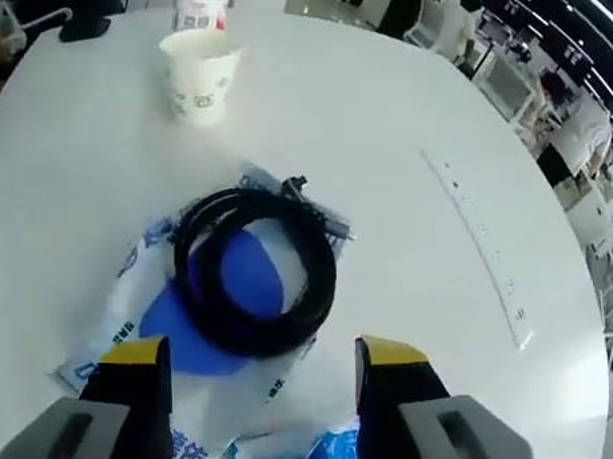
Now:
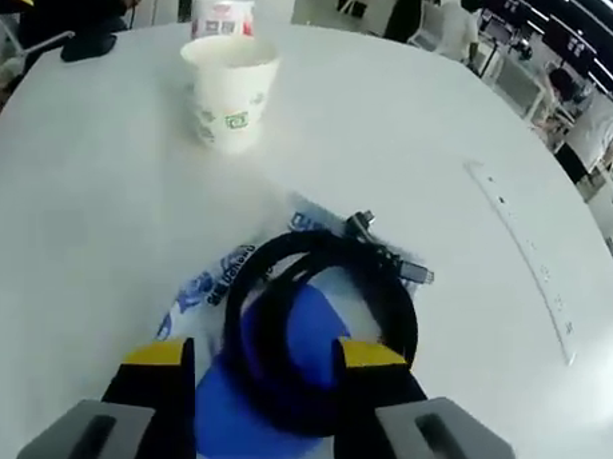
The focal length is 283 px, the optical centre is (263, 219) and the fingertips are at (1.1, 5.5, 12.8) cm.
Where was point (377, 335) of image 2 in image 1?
[303, 280]
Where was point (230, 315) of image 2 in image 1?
[180, 249]
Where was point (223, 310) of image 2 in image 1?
[176, 245]
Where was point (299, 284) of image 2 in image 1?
[237, 230]
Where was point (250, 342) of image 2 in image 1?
[195, 273]
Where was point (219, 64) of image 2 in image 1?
[192, 55]
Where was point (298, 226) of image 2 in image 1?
[245, 186]
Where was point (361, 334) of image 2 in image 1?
[290, 278]
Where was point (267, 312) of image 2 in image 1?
[209, 251]
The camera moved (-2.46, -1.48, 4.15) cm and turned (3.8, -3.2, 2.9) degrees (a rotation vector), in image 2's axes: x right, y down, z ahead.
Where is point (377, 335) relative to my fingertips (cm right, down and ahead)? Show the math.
Same point in image 1: (303, 280)
Lens distortion: too large to triangulate
Estimated depth ≈ 14.3 cm
Right of the camera ≈ 6.5 cm
Down from the camera ≈ 6.7 cm
Offset = (right, down, depth) − fingertips = (6.5, 6.7, 14.3) − (1.1, 5.5, 12.8) = (5.4, 1.2, 1.5) cm
Would the fingertips close on that exact spot? no
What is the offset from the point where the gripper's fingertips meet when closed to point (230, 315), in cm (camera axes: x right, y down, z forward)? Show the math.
Same point in image 1: (180, 249)
Lens distortion: small
Corrected for the turn = (180, 249) rotated by (-3.8, 3.2, -2.9) degrees = (198, 271)
Parallax in y = 271 − 315 = -44 px
Pixels from centre = 271 − 219 = 52 px
Depth = (focal length × move down − pixels from centre × move ahead) / parallax = (283 × (-1.48) − 52 × 4.15) / (-44) = (-418.84 − 215.8) / (-44) = -634.64 / (-44) = 14.4 cm
Right of the camera ≈ -1.8 cm
Down from the camera ≈ 5.1 cm
Offset = (right, down, depth) − fingertips = (-1.8, 5.1, 14.4) − (1.1, 5.5, 12.8) = (-2.9, -0.4, 1.6) cm
Would the fingertips close on that exact spot? no
